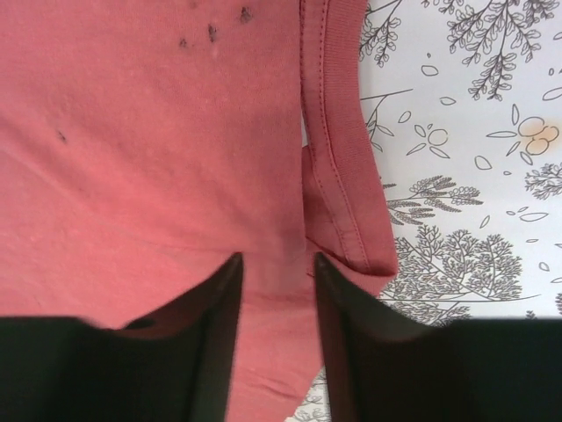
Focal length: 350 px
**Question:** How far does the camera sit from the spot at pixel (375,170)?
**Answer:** 6.3 in

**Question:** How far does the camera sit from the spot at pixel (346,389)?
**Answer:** 2.9 in

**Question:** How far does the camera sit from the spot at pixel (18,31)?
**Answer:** 6.3 in

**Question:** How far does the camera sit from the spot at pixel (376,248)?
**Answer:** 7.0 in

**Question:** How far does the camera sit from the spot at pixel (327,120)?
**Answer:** 6.1 in

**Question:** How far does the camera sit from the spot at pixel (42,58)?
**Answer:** 6.5 in

